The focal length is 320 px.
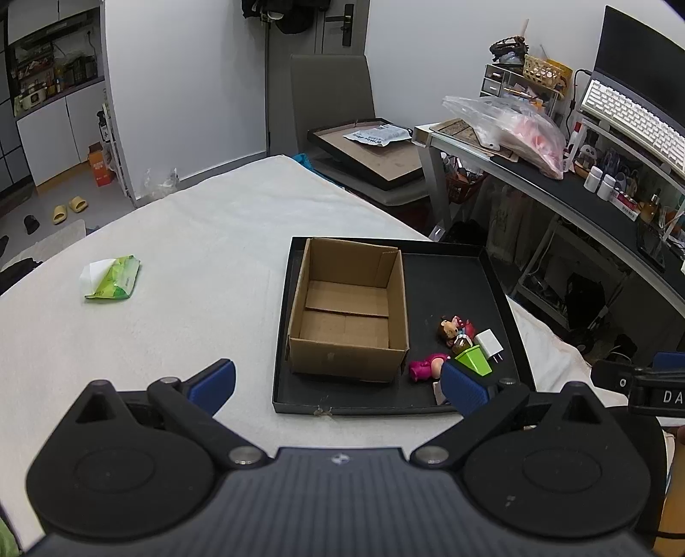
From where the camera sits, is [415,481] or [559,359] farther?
[559,359]

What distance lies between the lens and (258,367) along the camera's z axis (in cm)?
44.8

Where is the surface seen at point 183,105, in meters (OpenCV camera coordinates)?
(-0.823, -0.951, 1.347)

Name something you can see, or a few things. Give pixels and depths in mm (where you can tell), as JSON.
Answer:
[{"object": "green cup-shaped toy", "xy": [473, 360]}, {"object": "black tray", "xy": [445, 274], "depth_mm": 609}, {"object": "pink doll", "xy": [424, 366], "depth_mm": 443}, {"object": "open cardboard box", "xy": [349, 309], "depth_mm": 526}, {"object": "grey chair", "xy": [332, 99], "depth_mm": 1022}, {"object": "framed board", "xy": [377, 150], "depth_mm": 1011}]

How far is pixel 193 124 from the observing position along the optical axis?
4.782 ft

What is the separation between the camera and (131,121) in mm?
1201

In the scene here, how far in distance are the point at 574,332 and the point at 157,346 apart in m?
1.037

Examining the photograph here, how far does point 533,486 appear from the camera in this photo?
0.141ft

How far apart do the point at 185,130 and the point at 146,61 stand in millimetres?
477

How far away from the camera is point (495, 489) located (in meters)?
0.045

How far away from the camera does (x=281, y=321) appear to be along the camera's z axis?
48.8cm

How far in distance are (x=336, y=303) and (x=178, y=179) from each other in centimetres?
150.4

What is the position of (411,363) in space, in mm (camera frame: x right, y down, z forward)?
(109, 118, 461)

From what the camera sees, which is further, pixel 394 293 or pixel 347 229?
pixel 347 229

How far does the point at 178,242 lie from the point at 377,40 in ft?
3.494

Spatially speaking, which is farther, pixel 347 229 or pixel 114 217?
pixel 114 217

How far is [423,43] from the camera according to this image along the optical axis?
0.861m

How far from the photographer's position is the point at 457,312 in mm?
550
